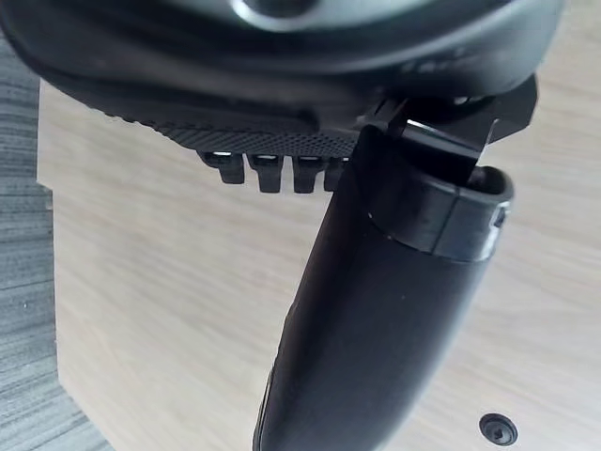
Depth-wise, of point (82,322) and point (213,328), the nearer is point (213,328).
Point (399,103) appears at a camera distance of 0.05 metres.
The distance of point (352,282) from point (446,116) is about 0.03 metres.
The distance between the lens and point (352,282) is 0.05 metres.
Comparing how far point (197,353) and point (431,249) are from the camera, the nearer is point (431,249).
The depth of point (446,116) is 0.05 metres.
